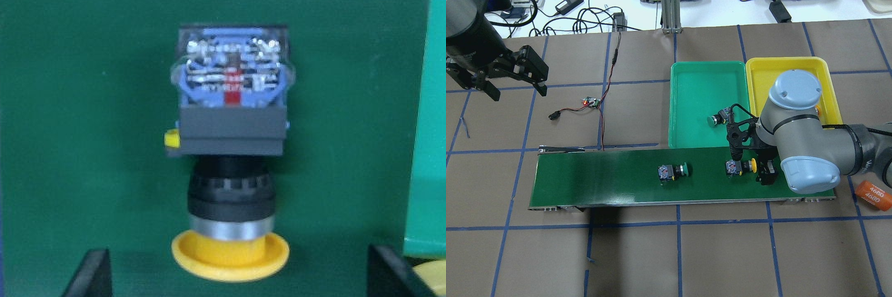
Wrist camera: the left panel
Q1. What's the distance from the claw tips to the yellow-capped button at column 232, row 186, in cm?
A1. Approx. 4.7cm

